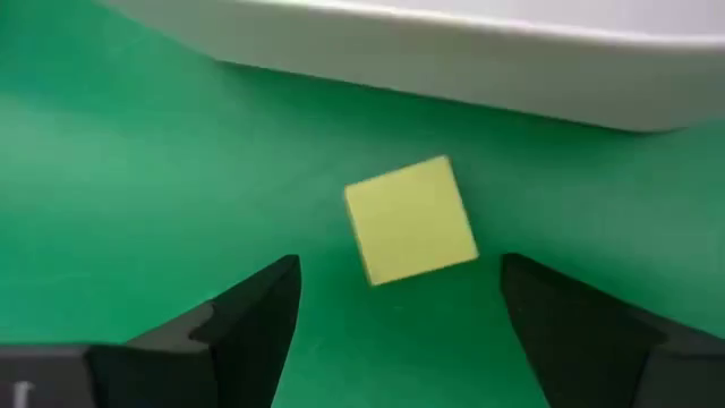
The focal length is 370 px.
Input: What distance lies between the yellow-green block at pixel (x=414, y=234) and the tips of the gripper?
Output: Close to 1.3cm.
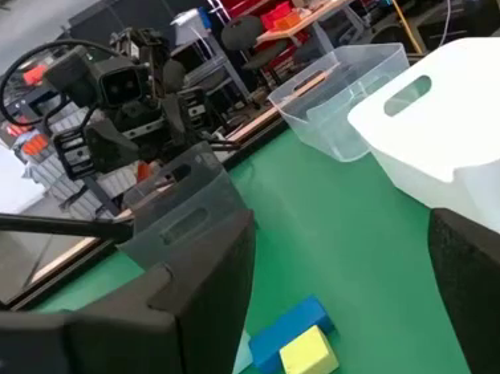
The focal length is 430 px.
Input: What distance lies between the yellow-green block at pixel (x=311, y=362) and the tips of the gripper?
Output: Close to 20.1cm.
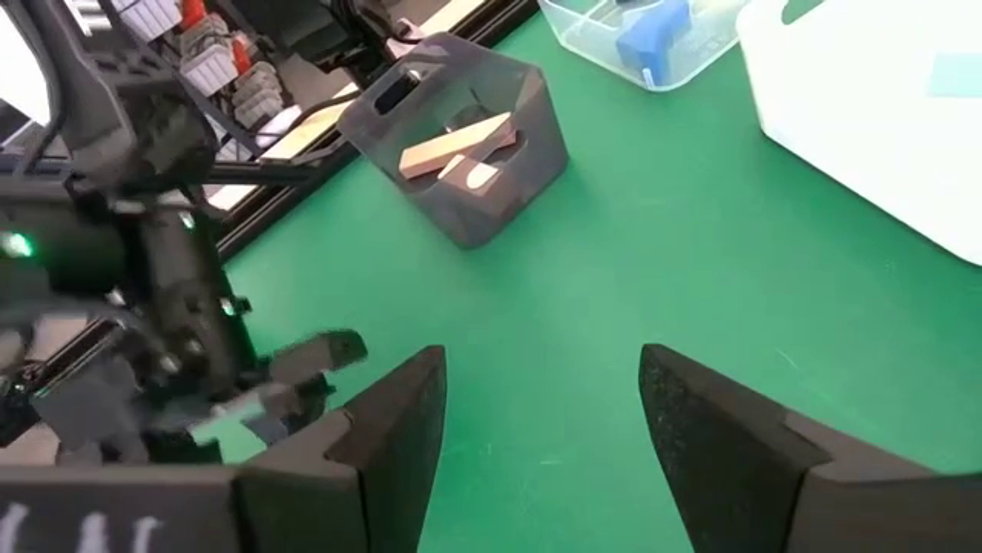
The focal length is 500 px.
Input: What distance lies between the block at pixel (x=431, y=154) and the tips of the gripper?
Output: Close to 39.5cm.
